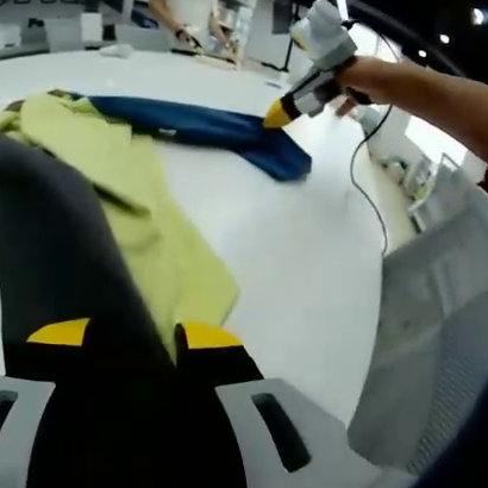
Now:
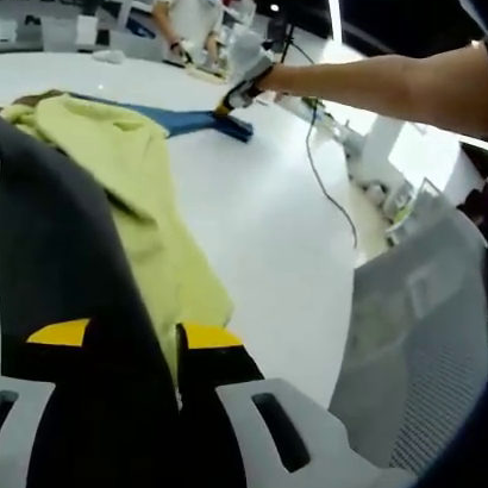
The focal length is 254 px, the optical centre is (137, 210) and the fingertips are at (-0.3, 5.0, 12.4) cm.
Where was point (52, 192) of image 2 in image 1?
[42, 194]
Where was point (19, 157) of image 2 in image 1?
[7, 164]
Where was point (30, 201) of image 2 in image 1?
[23, 205]
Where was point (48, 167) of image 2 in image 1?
[35, 170]
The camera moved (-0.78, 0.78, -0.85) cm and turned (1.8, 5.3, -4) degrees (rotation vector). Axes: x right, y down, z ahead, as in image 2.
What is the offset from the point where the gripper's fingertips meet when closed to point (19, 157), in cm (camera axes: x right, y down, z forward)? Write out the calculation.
In image 1: (7, 164)
Lens distortion: too large to triangulate
Depth by eye ≈ 18.4 cm
Right of the camera ≈ -9.4 cm
Down from the camera ≈ -4.2 cm
Offset = (right, down, depth) - fingertips = (-9.4, -4.2, 18.4) - (-0.3, 5.0, 12.4) = (-9.1, -9.2, 6.0) cm
Would the fingertips close on that exact spot? no
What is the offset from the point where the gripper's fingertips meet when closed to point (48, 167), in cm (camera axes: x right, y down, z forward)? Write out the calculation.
In image 1: (35, 170)
Lens distortion: too large to triangulate
Depth by eye ≈ 17.0 cm
Right of the camera ≈ -6.3 cm
Down from the camera ≈ -3.0 cm
Offset = (right, down, depth) - fingertips = (-6.3, -3.0, 17.0) - (-0.3, 5.0, 12.4) = (-6.0, -8.0, 4.6) cm
Would the fingertips close on that exact spot? no
